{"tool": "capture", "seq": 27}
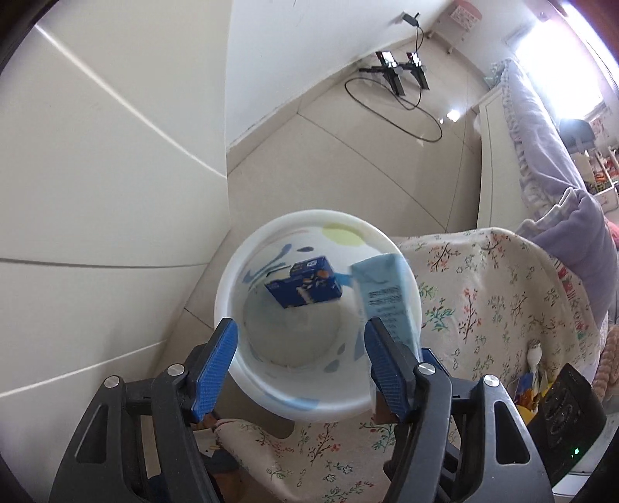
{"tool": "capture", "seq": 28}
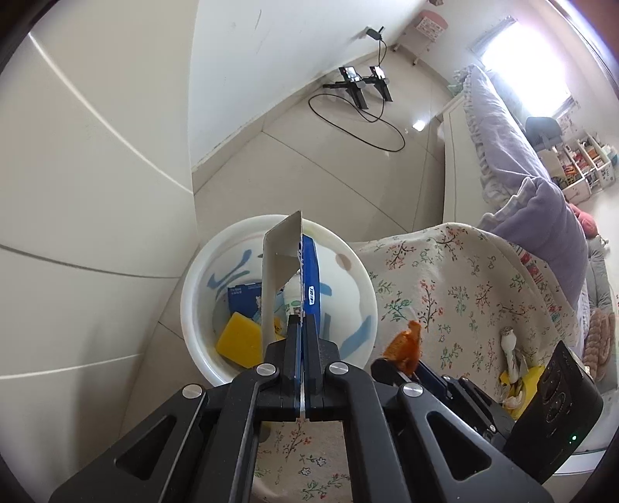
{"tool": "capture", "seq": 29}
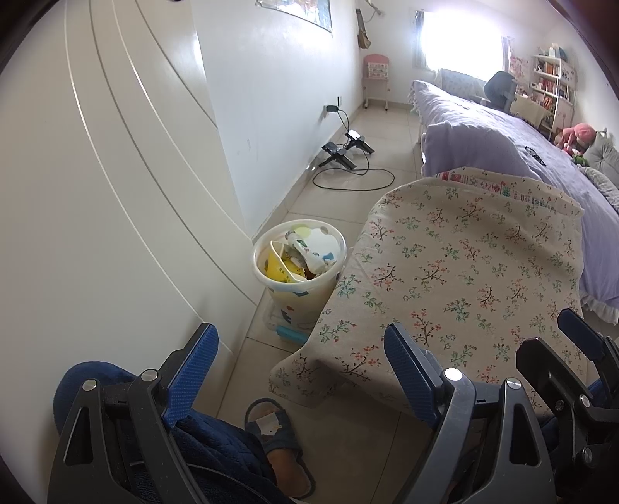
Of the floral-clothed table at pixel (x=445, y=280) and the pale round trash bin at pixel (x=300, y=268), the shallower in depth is the floral-clothed table.
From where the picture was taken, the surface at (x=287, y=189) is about 1041 mm away.
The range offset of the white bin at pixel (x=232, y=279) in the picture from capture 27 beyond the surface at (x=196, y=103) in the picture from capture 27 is 56 mm.
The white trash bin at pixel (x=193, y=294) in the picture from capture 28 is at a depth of 196 mm.
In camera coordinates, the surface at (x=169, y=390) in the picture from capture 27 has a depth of 61 mm.
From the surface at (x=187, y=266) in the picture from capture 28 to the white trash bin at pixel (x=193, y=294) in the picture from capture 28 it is 323 mm.
